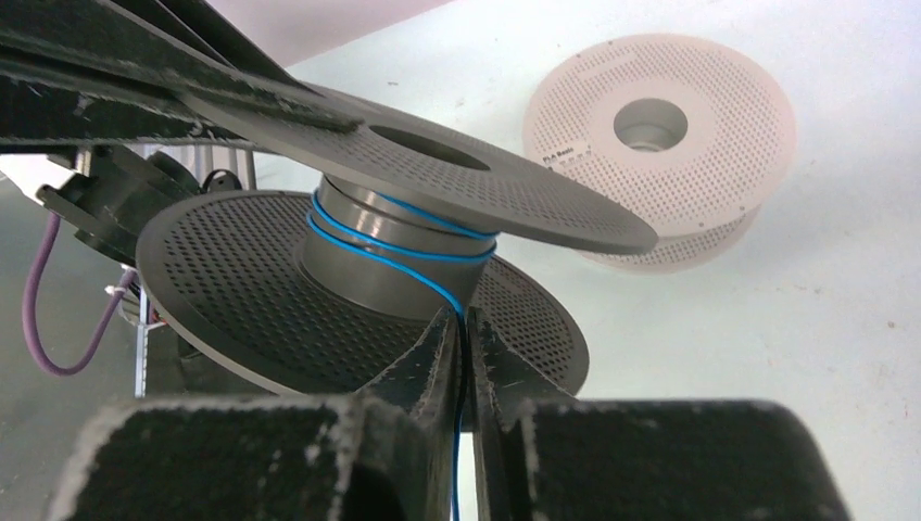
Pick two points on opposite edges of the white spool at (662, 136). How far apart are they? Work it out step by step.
Actual size ≈ 20.2 cm
Edges: (605, 42), (728, 245)
Size in pixels = sqrt((728 - 605)^2 + (245 - 42)^2) = 237 px
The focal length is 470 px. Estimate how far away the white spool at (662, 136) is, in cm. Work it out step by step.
Distance = focal length * actual size / size in pixels = 470 * 20.2 / 237 = 40.1 cm
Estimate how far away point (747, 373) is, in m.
0.330
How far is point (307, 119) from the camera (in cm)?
13.4
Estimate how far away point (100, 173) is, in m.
0.330
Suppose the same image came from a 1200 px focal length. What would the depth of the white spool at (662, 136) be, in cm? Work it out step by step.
Distance = focal length * actual size / size in pixels = 1200 * 20.2 / 237 = 102.3 cm
